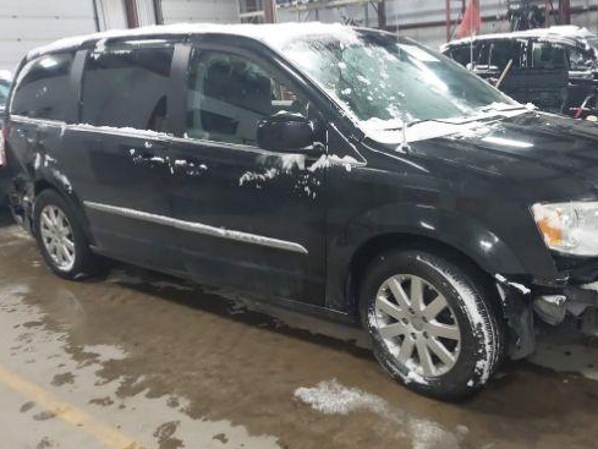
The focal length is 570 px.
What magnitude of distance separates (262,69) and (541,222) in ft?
4.93

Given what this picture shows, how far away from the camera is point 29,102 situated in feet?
13.7

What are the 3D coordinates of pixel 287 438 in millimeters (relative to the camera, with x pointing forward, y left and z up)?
(2370, 43, -871)

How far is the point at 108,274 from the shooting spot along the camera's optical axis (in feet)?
14.4

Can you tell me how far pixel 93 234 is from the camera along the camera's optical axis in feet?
12.7

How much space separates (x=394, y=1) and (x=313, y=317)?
47.9 ft

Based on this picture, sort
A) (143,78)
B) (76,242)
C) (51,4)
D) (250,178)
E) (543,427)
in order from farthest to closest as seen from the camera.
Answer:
(51,4) > (76,242) > (143,78) > (250,178) > (543,427)

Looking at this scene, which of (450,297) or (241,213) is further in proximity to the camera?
(241,213)

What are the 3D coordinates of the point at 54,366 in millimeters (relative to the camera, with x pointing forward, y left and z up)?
(3108, 1281, -743)

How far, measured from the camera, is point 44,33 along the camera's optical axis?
1372 centimetres

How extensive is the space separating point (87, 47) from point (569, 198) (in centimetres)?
306

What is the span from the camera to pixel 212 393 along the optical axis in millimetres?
2749

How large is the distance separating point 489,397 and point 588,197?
0.99m

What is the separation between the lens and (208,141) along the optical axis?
3.00 meters

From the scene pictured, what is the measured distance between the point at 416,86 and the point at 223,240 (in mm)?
1301

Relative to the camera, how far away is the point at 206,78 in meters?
3.03

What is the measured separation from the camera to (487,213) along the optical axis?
2172 mm

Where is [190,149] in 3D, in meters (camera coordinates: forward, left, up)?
(3.06, 0.57, 0.40)

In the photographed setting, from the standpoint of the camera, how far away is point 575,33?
7615 mm

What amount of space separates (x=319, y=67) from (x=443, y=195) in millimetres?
944

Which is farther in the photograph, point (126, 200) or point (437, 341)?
point (126, 200)

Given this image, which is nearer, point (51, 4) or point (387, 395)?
point (387, 395)

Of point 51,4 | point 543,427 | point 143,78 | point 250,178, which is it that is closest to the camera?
point 543,427
